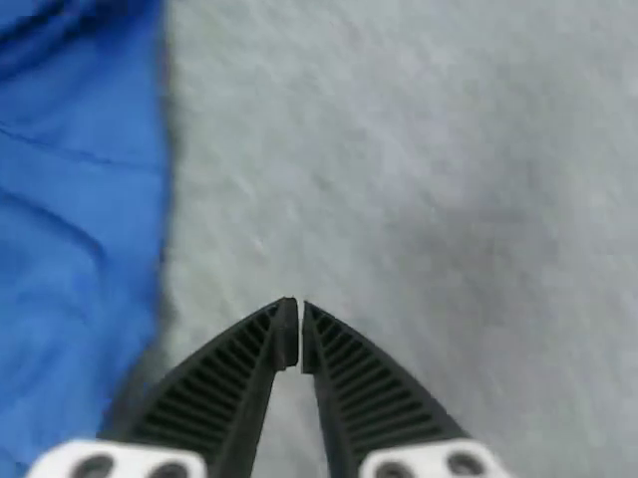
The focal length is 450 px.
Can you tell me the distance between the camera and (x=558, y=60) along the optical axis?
0.253 metres

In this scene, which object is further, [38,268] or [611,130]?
[611,130]

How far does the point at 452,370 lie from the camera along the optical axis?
0.840 ft

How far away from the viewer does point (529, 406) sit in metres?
0.269

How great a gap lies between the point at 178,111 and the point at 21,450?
17.9cm

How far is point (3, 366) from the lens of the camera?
20.9cm

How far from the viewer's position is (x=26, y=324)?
20.9 cm

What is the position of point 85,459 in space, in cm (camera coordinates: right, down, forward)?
(-3.8, 3.4, 7.0)

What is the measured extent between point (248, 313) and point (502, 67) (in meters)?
0.191

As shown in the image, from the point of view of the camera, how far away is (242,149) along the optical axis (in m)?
0.222

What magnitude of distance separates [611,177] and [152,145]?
257mm

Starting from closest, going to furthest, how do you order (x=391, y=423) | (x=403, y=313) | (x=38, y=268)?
(x=391, y=423) < (x=38, y=268) < (x=403, y=313)

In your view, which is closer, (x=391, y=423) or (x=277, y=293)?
(x=391, y=423)

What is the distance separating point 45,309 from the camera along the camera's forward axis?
8.29 inches

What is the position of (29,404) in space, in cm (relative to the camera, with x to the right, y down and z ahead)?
(-14.2, 7.8, 21.3)

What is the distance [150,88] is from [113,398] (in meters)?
0.148

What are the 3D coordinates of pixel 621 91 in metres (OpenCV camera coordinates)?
(0.172, -0.087, 0.264)

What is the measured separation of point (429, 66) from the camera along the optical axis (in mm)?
238

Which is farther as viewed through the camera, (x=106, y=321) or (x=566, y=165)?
(x=566, y=165)

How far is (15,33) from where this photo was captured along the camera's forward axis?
0.194 metres

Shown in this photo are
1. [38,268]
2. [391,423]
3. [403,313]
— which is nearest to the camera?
[391,423]

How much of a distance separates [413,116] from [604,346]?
185 mm

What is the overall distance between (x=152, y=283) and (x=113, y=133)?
0.072m
